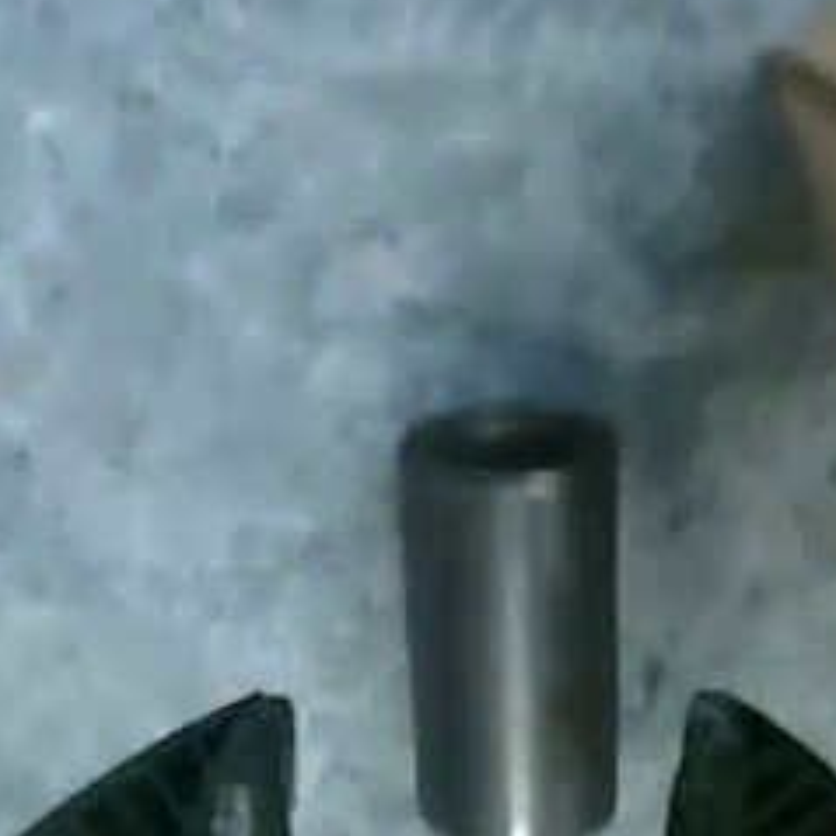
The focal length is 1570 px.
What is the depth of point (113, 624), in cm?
14.1
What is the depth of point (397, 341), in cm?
13.1
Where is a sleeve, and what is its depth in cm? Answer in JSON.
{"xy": [505, 627], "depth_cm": 12.4}
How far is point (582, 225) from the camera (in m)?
0.13
